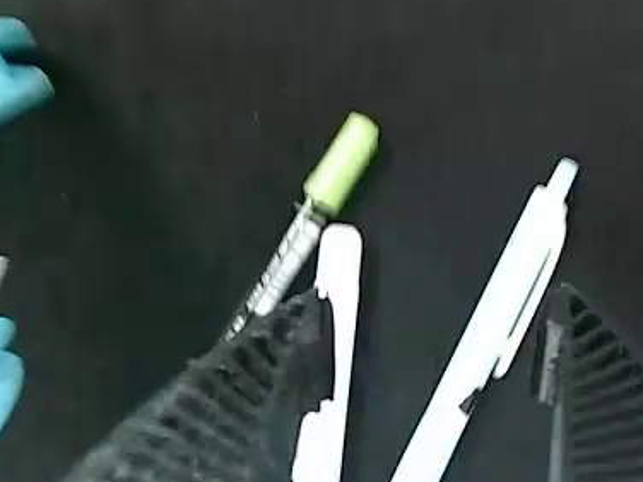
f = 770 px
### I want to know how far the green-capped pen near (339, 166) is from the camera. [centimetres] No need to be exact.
roughly 21 cm

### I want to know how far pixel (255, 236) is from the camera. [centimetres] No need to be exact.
roughly 22 cm

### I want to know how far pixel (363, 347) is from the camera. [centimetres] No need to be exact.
roughly 22 cm

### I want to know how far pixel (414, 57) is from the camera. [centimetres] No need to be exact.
roughly 22 cm

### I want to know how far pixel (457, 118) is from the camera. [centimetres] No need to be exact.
roughly 22 cm

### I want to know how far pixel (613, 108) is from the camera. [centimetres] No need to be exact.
roughly 21 cm

